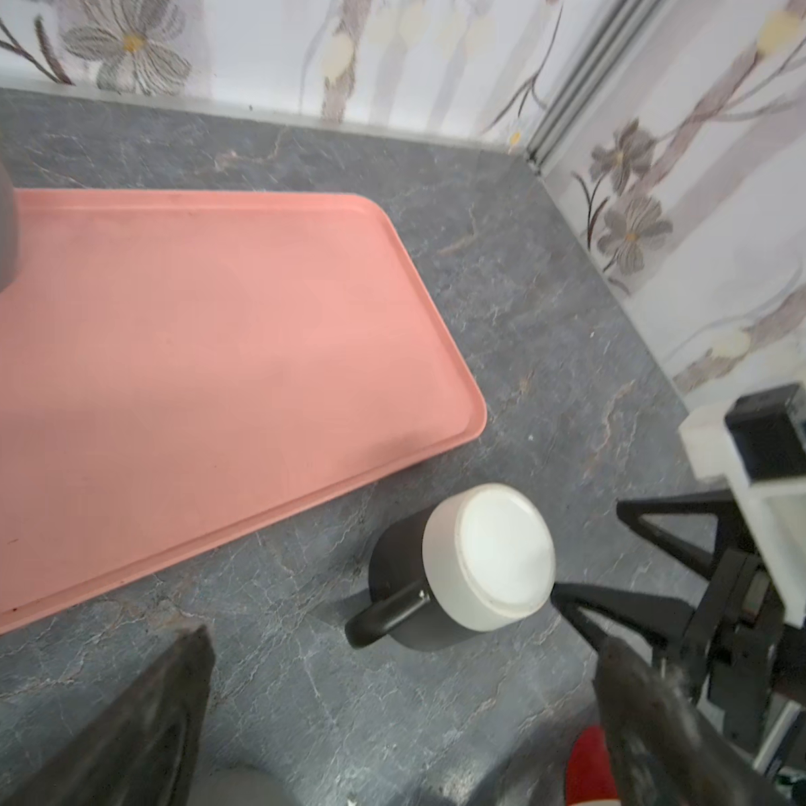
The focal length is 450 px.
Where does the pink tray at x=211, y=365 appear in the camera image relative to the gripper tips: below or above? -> above
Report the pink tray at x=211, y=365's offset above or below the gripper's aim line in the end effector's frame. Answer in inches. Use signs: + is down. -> 1.5
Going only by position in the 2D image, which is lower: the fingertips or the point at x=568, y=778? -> the point at x=568, y=778
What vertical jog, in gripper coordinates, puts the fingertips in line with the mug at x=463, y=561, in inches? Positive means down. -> 3.5
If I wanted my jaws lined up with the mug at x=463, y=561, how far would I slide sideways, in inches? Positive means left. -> -1.3
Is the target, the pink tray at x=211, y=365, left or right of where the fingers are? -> left
